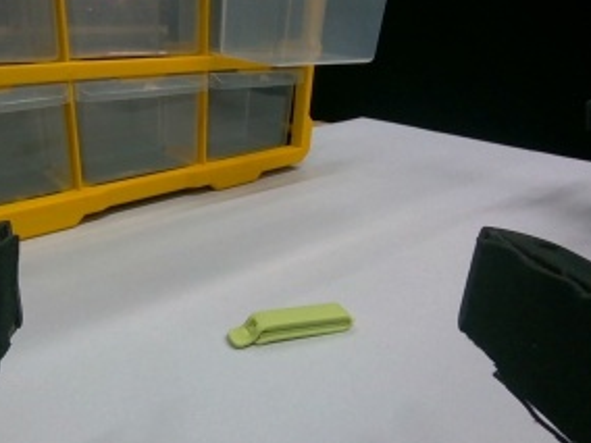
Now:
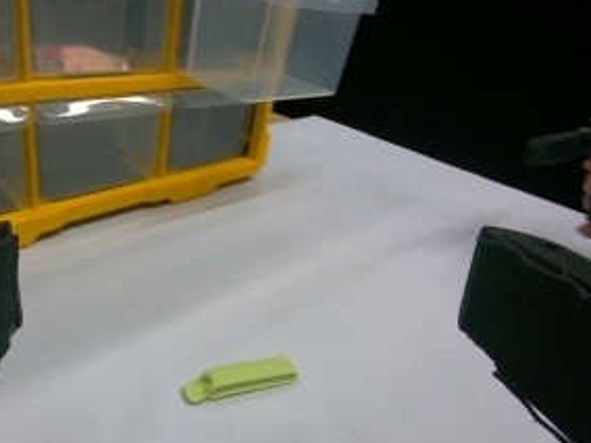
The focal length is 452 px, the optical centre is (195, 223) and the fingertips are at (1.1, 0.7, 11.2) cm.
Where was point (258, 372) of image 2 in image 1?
[308, 315]
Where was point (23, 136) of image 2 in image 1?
[66, 114]
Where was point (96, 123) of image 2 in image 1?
[135, 105]
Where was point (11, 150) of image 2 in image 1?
[55, 130]
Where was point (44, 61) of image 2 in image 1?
[82, 43]
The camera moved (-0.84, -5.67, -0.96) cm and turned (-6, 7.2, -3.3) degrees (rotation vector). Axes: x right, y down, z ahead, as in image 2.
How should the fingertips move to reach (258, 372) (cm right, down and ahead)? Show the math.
Match in image 1: (308, 315)
Lens distortion: small
Corrected for the turn = (308, 315) rotated by (6, -7.2, 3.3) degrees = (244, 270)
Shift in y = 270 − 372 = -102 px
Pixels from centre = 270 − 223 = 47 px
Depth = (focal length × move down − pixels from centre × move ahead) ÷ shift = (452 × (-5.67) − 47 × (-0.96)) ÷ (-102) = (-2562.84 − (-45.12)) ÷ (-102) = -2517.72 ÷ (-102) = 24.7 cm
Right of the camera = (x − centre x) × depth ÷ focal length = (258 − 195) × 24.7 ÷ 452 = 3.4 cm
Down from the camera = (y − centre y) × depth ÷ focal length = (372 − 223) × 24.7 ÷ 452 = 8.1 cm
From the fingertips = (right, down, depth) − fingertips = (3.4, 8.1, 24.7) − (1.1, 0.7, 11.2) = (2.3, 7.4, 13.5) cm
Would the fingertips close on that exact spot? no
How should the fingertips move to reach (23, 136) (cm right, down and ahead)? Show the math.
Match in image 1: (66, 114)
Lens distortion: small
Corrected for the turn = (66, 114) rotated by (6, -7.2, 3.3) degrees = (5, 46)
Shift in y = 46 − 136 = -90 px
Pixels from centre = 46 − 223 = -177 px
Depth = (focal length × move down − pixels from centre × move ahead) ÷ shift = (452 × (-5.67) − (-177) × (-0.96)) ÷ (-90) = (-2562.84 − 169.92) ÷ (-90) = -2732.76 ÷ (-90) = 30.4 cm
Right of the camera = (x − centre x) × depth ÷ focal length = (23 − 195) × 30.4 ÷ 452 = -11.6 cm
Down from the camera = (y − centre y) × depth ÷ focal length = (136 − 223) × 30.4 ÷ 452 = -5.9 cm
From the fingertips = (right, down, depth) − fingertips = (-11.6, -5.9, 30.4) − (1.1, 0.7, 11.2) = (-12.7, -6.6, 19.2) cm
Would the fingertips close on that exact spot? no
